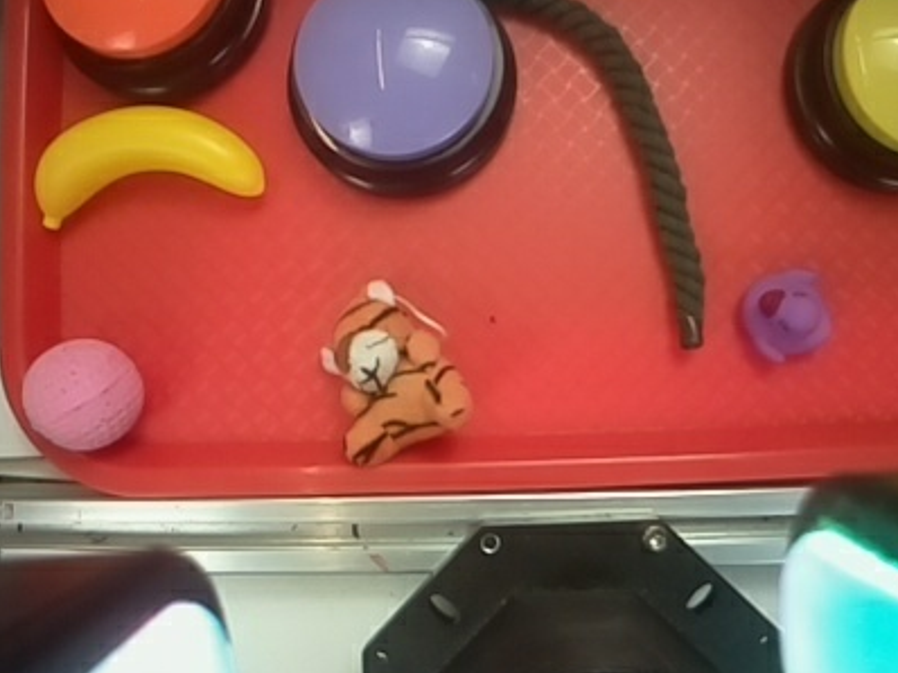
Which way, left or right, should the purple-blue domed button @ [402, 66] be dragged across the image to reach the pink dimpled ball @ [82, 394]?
left
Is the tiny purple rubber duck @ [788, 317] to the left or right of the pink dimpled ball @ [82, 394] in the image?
right
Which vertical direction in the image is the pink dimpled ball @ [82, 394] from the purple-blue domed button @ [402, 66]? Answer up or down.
down
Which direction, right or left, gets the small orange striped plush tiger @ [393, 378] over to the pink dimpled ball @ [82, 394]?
left
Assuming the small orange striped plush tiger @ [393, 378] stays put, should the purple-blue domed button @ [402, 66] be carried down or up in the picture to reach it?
down
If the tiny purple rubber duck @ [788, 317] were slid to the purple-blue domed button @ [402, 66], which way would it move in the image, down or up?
up
